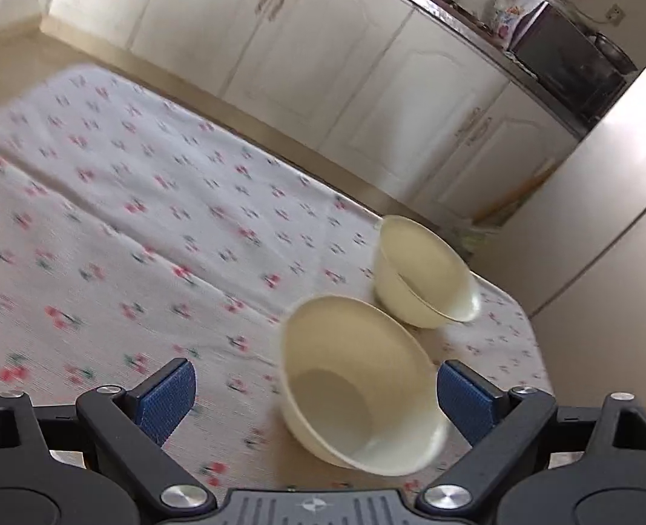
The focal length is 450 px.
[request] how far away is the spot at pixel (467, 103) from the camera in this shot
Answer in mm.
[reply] The depth is 1290 mm.
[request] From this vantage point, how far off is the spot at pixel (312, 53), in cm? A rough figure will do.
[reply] Maybe 125 cm.
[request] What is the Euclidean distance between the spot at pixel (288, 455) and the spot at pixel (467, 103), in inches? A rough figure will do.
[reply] Looks like 52 in.
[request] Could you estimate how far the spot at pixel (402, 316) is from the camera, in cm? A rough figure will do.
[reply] 32 cm or so.
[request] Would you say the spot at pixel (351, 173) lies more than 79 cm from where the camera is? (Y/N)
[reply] Y
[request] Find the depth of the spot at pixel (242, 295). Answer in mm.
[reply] Estimated at 256 mm.
